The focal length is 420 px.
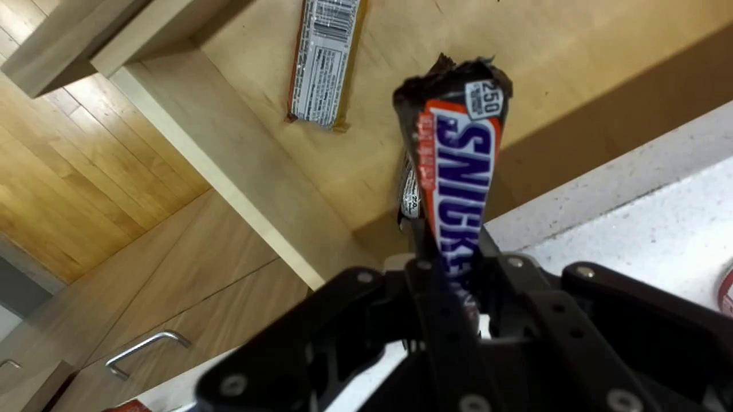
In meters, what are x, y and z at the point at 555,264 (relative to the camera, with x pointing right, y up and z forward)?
(0.089, -0.028, 0.202)

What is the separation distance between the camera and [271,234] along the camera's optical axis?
290 millimetres

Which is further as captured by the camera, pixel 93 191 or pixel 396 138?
pixel 93 191

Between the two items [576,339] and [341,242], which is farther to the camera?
[341,242]

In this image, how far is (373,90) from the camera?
321mm

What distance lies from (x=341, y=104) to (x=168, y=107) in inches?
4.71

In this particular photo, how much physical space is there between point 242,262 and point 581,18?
42.4 cm

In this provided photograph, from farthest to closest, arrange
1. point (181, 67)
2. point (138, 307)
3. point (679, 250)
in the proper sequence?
point (138, 307) → point (181, 67) → point (679, 250)

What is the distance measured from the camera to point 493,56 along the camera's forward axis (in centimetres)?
30.1

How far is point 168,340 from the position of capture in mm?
465

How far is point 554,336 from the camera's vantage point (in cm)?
9.0

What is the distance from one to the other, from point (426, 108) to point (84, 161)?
1426mm

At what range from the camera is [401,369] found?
0.091 m

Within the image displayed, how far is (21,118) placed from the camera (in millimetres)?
1189

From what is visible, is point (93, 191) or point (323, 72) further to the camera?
point (93, 191)

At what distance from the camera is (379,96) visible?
12.73 inches

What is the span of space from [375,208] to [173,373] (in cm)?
25.2

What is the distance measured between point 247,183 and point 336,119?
81 mm

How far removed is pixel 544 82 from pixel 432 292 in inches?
10.10

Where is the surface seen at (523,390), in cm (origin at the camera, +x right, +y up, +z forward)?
(3.1, -3.7, 8.4)

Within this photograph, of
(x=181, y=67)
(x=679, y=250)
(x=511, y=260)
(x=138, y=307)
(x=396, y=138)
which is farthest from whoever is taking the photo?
(x=138, y=307)

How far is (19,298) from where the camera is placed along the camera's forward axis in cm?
149.7

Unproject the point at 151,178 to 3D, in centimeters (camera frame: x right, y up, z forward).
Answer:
(-65.2, 8.3, 125.7)
